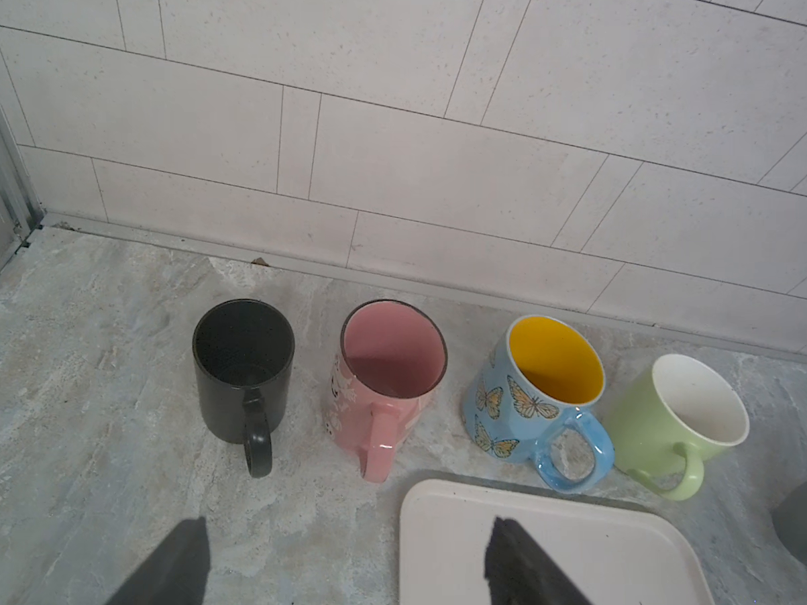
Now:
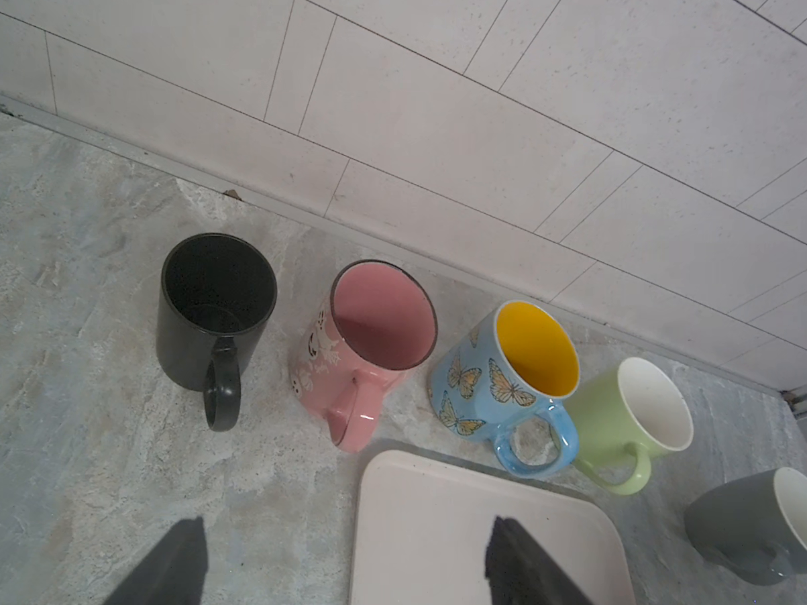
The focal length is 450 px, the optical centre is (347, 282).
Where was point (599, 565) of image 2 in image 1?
[677, 583]
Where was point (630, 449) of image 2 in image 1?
[680, 450]
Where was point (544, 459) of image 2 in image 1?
[588, 471]
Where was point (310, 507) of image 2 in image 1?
[354, 543]
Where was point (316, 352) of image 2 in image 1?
[338, 392]
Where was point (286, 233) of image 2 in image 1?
[311, 288]
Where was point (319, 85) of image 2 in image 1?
[318, 153]
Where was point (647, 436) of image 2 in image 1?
[694, 435]
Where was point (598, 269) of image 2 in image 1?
[629, 270]
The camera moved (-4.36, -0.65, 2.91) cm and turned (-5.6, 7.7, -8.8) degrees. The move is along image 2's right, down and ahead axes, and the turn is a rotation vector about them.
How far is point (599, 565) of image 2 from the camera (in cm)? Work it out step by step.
Match in image 1: (677, 583)
Lens distortion: small, but non-square pixels can throw off triangulation
Depth by eye ≈ 41.8 cm
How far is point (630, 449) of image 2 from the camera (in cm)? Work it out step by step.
Match in image 1: (680, 450)
Lens distortion: small, but non-square pixels can throw off triangulation
Depth by eye ≈ 39.4 cm
